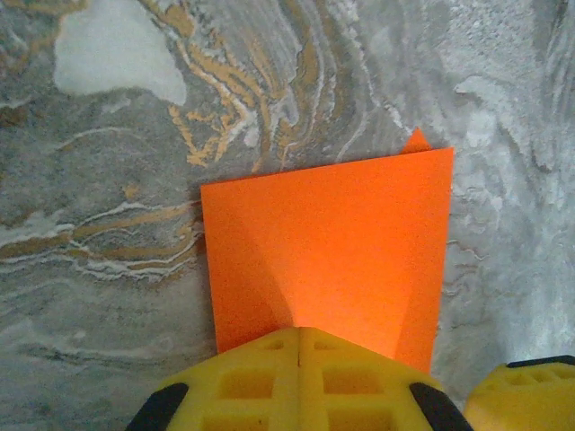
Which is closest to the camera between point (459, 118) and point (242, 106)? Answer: point (242, 106)
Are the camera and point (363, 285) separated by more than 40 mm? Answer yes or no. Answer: yes
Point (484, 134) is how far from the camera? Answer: 144 mm
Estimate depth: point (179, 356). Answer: 80 mm
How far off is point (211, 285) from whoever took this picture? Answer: 79 mm
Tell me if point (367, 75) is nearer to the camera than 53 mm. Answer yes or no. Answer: no
